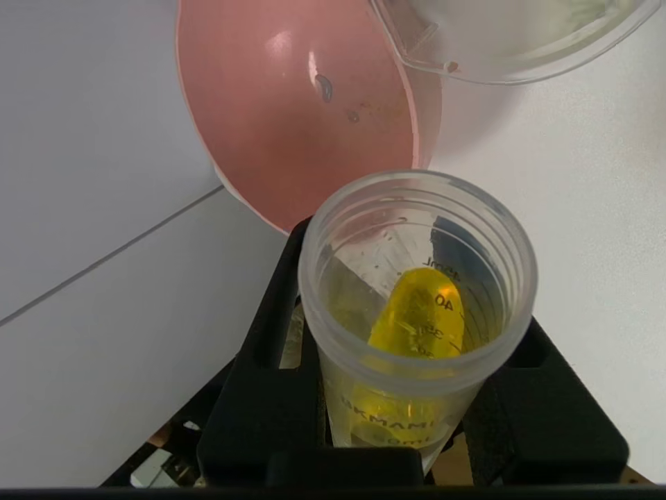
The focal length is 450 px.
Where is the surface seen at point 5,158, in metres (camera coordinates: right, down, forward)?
(-0.185, -0.052, 0.255)

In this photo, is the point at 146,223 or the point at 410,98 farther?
the point at 146,223

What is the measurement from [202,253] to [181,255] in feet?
0.104

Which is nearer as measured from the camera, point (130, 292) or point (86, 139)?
point (86, 139)

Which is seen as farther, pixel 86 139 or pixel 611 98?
pixel 86 139

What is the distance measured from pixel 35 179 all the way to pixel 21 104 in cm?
4.8

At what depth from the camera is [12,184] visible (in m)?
0.266

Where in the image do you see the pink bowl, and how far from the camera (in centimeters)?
(300, 104), 27.9 centimeters

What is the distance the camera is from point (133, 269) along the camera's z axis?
39.3 centimetres

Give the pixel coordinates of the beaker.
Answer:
(510, 35)

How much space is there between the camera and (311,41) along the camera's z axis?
24.7 centimetres

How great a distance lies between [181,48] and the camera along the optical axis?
0.767ft

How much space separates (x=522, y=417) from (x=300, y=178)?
0.229 metres

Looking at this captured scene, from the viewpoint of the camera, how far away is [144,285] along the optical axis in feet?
1.369

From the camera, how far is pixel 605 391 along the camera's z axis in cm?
28.7

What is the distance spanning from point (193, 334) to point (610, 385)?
0.440 m

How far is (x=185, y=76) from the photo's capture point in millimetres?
245

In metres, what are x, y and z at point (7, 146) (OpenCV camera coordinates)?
(-0.181, -0.058, 0.252)

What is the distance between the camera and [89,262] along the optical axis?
0.348 metres
